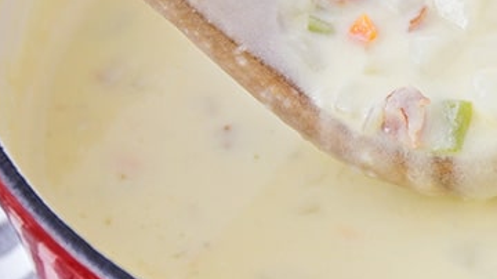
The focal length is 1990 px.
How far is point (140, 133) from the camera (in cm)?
45.7
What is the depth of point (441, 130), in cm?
42.0
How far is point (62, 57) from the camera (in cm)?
48.1
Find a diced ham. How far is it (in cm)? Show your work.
Position in the image: (405, 115)
Opposite edges: (405, 86), (412, 147)
Size in the image = sqrt((412 - 405)^2 + (147 - 86)^2) = 61 px
Physical size: about 1.3 cm
Distance = focal length * physical size / size in the image = 1990 * 1.3 / 61 = 42.4 cm
